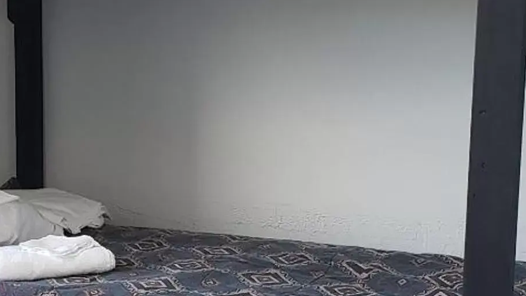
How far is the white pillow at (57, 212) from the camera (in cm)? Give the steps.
Endpoints: (16, 196), (106, 222)
Actual size ≈ 24.8 cm
Apparent size = sqrt((106 - 16)^2 + (222 - 196)^2) = 94 px
Focal length ≈ 1300 px
Distance from the camera = focal length * actual size / apparent size = 1300 * 24.8 / 94 = 343.0 cm
